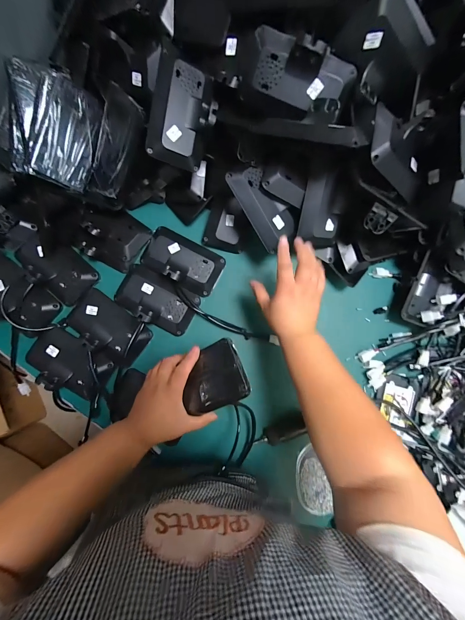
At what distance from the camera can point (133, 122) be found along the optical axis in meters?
0.397

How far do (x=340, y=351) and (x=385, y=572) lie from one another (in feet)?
1.261

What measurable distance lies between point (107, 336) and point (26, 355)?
171 mm

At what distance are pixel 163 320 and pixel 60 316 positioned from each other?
0.219 metres

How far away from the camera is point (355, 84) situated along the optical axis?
39.2 cm

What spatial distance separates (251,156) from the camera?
42.6cm

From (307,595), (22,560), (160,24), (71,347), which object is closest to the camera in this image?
(307,595)

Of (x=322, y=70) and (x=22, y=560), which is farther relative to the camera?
(x=322, y=70)

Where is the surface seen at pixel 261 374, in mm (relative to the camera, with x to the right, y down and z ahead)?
(60, 134, 548)

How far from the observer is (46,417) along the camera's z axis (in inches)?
52.44

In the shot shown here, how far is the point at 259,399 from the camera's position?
541 millimetres

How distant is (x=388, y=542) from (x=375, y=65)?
1.882ft

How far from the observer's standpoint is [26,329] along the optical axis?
1.704ft

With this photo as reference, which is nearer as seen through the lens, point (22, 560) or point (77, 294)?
point (22, 560)

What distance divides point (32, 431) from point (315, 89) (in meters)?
1.597

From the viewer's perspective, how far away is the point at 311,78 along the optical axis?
37.9 centimetres

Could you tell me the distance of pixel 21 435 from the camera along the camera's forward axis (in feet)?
3.846

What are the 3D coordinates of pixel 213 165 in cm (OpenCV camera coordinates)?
(-3.5, -27.0, 49.2)

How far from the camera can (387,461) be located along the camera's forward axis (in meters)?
0.283

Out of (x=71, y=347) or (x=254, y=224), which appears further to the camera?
(x=71, y=347)

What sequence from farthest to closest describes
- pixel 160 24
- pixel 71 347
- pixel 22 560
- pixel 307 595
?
pixel 71 347
pixel 160 24
pixel 22 560
pixel 307 595

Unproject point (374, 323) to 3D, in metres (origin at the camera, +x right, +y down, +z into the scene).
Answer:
(0.302, 0.028, 0.558)

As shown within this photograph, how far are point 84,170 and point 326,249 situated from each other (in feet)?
1.560
